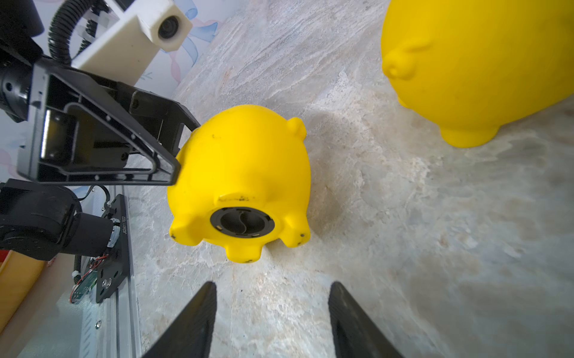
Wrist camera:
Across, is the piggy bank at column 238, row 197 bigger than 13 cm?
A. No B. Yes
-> A.
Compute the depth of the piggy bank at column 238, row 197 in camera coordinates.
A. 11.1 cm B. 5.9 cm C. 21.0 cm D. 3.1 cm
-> A.
